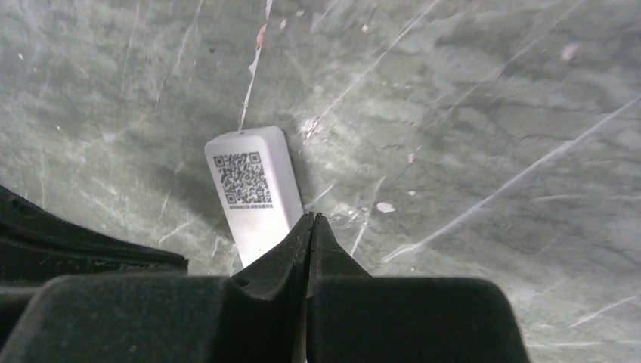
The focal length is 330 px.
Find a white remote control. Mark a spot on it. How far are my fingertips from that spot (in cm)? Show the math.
Where the fingertips would meet: at (313, 221), depth ≈ 14.9 cm
White remote control: at (248, 155), depth ≈ 14.9 cm
Forward = object depth - fingertip depth = 14.9 - 14.9 = 0.0 cm
Right of the fingertips ≈ -3.0 cm
Down from the fingertips ≈ -3.0 cm
Total distance = √(forward² + right² + down²) = √(0.0² + (-3.0)² + (-3.0)²) = 4.2 cm
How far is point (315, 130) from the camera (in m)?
0.158
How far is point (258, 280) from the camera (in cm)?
7.5
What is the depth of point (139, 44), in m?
0.168
